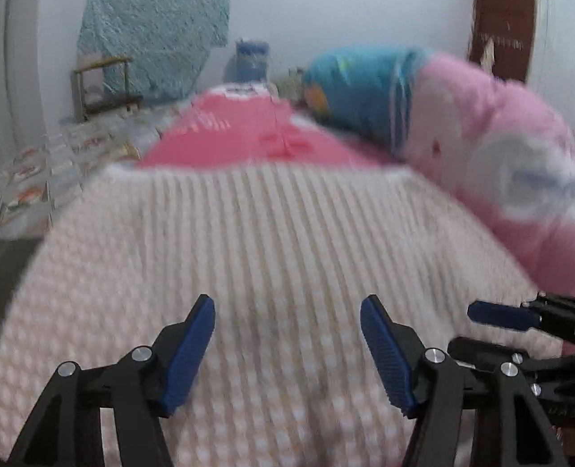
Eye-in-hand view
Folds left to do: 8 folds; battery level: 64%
Does the gap between the lens and the pink bed sheet at 238,134 exceed 12 inches? (Y/N)
Y.
what is distance of the spot at pixel 167,358 to the camera
3.0 inches.
distance from camera to the spot at pixel 439,388?
2.3 inches.
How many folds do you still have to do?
8 folds
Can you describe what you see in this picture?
A large cream-coloured piece of cloth with a small repeating pattern is spread out in front of my two black gripper fingers, with pink and blue fabrics behind it.
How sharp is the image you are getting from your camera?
It is rather soft and blurry overall.
Guess how far the spot at pixel 192,340 is from the lens.
3.5 inches.
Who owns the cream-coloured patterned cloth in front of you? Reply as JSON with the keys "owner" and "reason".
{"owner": null, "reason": "I can't tell who owns the cloth from a photo."}
